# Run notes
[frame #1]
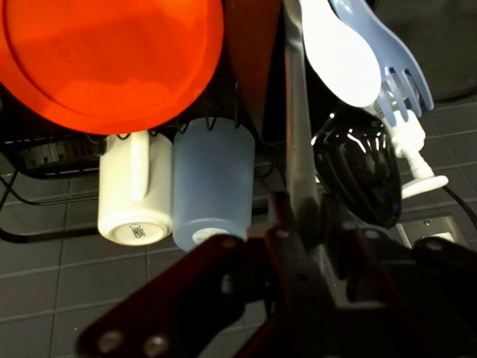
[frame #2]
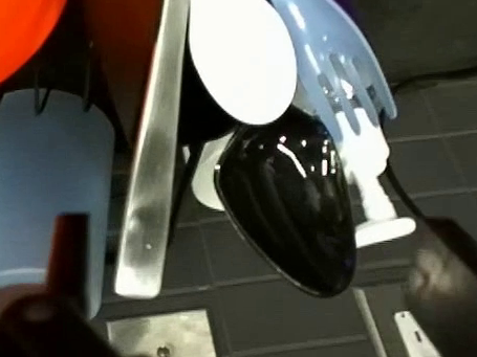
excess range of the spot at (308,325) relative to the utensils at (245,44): 22.5 centimetres
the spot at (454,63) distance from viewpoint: 59.9 centimetres
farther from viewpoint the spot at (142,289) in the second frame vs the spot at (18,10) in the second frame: the spot at (18,10) in the second frame
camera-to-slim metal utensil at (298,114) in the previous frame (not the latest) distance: 16.7 centimetres
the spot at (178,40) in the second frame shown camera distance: 26.9 centimetres
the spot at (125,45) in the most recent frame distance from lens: 29.5 centimetres
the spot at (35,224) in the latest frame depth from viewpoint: 38.4 centimetres
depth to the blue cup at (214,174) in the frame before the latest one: 33.4 centimetres
